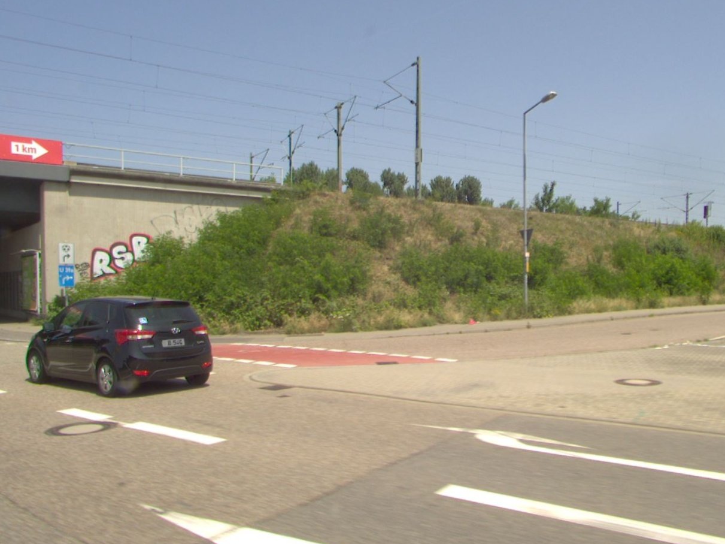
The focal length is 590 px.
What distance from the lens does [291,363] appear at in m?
14.0

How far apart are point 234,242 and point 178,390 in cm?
1571

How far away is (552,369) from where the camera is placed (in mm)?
12064

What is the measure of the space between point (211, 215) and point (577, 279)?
749 inches

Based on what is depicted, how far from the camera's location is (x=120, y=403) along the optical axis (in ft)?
30.5

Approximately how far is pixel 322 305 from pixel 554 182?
1571 inches

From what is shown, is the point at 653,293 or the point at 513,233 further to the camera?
the point at 513,233

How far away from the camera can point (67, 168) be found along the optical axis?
90.9 ft

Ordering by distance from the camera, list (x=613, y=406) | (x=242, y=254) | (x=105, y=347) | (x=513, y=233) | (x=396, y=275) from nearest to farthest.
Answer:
(x=613, y=406)
(x=105, y=347)
(x=242, y=254)
(x=396, y=275)
(x=513, y=233)

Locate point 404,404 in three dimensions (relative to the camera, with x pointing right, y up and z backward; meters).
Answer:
(0.64, -1.91, -8.69)

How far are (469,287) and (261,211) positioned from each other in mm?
10107

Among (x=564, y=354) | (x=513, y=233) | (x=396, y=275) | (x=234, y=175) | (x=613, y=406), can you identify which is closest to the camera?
(x=613, y=406)

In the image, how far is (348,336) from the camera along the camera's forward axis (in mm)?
20097

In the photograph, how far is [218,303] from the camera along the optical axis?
2284 cm

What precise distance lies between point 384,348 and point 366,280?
749cm

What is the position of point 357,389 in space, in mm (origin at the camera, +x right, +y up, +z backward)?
(-73, -1941, -10145)

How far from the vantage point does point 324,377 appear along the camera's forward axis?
11.4m

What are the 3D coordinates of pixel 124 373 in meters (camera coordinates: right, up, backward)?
(-3.68, -1.53, -9.54)

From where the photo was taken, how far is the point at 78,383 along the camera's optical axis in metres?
11.5

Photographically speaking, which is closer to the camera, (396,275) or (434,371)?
(434,371)

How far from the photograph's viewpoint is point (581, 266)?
3526 centimetres

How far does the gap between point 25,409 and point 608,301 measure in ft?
81.2

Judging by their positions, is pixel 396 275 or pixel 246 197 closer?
pixel 396 275
